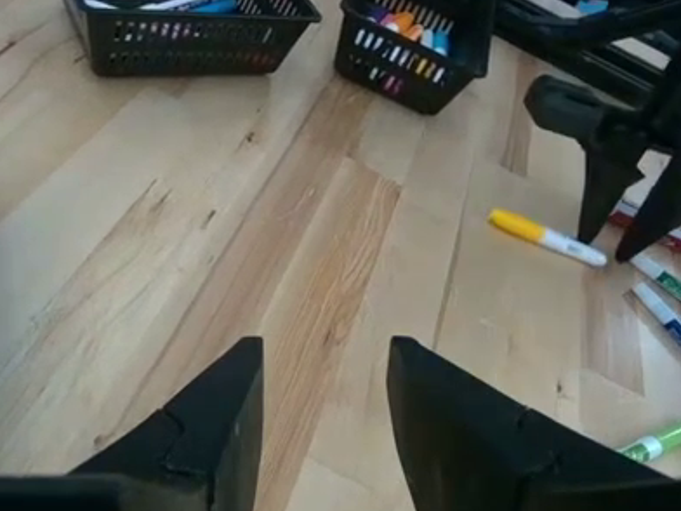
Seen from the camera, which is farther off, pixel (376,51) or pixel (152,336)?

Pixel (376,51).

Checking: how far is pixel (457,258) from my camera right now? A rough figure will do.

Approximately 36 cm.

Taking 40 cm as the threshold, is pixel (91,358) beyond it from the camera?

Nope.

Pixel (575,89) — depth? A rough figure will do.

Approximately 36 cm.

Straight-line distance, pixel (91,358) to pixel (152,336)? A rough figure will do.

Approximately 3 cm.

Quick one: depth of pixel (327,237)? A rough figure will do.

Approximately 33 cm.

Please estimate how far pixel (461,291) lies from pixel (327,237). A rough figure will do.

Approximately 9 cm.

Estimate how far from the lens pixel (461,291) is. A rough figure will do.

Approximately 34 cm.

